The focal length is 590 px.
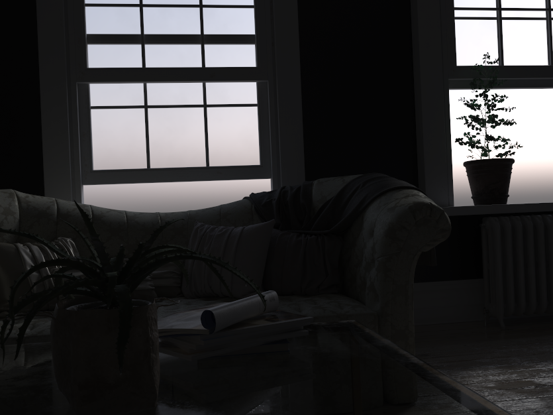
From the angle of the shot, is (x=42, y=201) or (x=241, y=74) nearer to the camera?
(x=42, y=201)

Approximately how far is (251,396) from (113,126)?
3.45 m

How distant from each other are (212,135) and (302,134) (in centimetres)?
67

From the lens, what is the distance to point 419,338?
4.10m

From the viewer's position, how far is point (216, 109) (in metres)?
4.36

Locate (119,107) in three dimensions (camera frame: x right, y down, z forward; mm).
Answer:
(-1134, -724, 4245)

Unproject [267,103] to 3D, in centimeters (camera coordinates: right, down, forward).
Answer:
(-6, -78, 439)

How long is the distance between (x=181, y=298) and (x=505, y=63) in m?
3.16

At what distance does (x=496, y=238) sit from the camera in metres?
4.31

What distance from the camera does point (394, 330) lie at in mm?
2828

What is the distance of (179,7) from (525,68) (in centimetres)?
273

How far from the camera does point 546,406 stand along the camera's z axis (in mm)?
2626

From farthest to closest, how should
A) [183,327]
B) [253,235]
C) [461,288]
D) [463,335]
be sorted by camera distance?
1. [461,288]
2. [463,335]
3. [253,235]
4. [183,327]

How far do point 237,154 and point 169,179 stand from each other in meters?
0.54

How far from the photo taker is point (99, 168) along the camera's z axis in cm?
422

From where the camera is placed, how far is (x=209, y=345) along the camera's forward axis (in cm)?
135

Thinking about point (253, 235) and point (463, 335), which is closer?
point (253, 235)

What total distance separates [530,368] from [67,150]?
10.7ft

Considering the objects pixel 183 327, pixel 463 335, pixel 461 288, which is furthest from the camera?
pixel 461 288

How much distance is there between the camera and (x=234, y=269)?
1098 mm

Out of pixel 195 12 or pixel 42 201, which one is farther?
pixel 195 12

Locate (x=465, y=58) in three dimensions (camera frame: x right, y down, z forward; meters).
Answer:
(1.48, -1.16, 4.61)

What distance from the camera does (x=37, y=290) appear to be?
3062 mm
